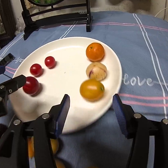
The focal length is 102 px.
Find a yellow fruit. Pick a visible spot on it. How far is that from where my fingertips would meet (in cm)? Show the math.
Where the fingertips would meet: at (92, 98), depth ≈ 12.9 cm
Yellow fruit: at (92, 89), depth ≈ 15.7 cm
Ahead = object depth - fingertip depth = 15.7 - 12.9 = 2.8 cm
Right of the fingertips ≈ 0.0 cm
Down from the fingertips ≈ -0.7 cm
Total distance = √(ahead² + right² + down²) = √(2.8² + 0.0² + (-0.7)²) = 2.9 cm
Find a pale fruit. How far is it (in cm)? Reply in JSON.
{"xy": [96, 71], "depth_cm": 18.8}
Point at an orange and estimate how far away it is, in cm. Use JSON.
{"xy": [95, 51], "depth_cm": 22.2}
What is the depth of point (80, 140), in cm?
13.4
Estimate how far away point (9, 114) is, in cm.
16.4
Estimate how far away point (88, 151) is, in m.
0.119
